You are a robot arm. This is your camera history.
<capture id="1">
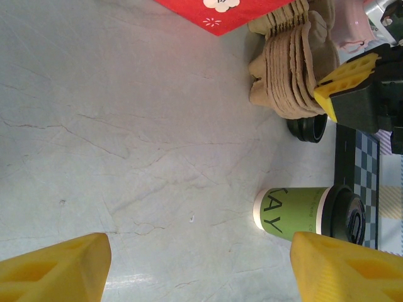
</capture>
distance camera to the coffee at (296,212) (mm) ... 296
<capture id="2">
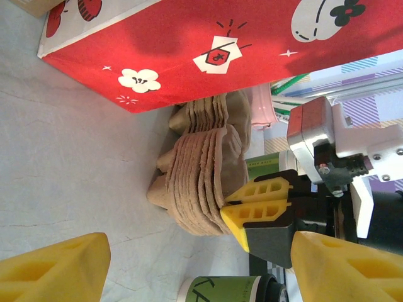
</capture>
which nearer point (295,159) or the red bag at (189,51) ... red bag at (189,51)
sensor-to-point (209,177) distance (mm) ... 230
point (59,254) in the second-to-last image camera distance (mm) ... 72
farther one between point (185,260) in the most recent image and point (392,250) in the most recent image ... point (185,260) in the most recent image
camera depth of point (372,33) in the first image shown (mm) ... 377
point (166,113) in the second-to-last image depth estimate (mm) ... 262
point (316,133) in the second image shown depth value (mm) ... 132
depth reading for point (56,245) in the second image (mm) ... 78
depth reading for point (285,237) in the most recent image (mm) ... 172
